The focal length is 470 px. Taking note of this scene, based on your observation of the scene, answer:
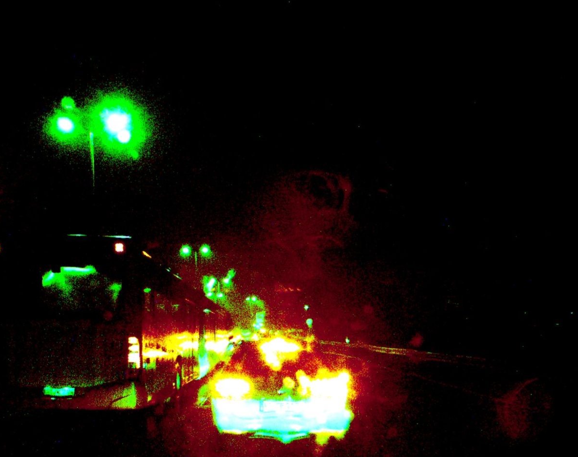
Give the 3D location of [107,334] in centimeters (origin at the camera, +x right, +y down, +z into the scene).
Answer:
(-274, 153, 677)

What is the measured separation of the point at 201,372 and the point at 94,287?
7383 mm

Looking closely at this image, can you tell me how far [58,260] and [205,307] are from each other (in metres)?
8.31

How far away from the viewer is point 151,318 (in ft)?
24.4

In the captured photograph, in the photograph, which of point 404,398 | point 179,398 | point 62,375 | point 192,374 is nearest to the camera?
point 62,375

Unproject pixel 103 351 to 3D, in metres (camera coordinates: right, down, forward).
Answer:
(-2.79, 1.79, 6.72)

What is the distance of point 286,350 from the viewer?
5.69 meters

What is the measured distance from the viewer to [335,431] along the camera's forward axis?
17.1 feet

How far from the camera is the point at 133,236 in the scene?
7245mm

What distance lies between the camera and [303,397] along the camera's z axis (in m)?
5.31

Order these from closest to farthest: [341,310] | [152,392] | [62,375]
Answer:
[62,375] → [152,392] → [341,310]

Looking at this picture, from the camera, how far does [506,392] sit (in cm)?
1063

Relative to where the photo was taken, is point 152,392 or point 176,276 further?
point 176,276

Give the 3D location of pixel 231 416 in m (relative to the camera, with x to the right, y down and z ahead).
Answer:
(-0.66, 2.13, 5.15)

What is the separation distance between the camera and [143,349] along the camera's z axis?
6.93 metres

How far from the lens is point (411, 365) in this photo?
62.9 feet

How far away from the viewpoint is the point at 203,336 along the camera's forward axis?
14.1 meters

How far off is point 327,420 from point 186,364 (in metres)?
6.43

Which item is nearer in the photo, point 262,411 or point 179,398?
point 262,411

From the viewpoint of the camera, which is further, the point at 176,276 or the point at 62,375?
the point at 176,276

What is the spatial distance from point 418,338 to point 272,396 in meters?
26.0

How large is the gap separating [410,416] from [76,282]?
6067mm

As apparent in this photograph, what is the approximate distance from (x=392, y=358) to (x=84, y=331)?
1963cm
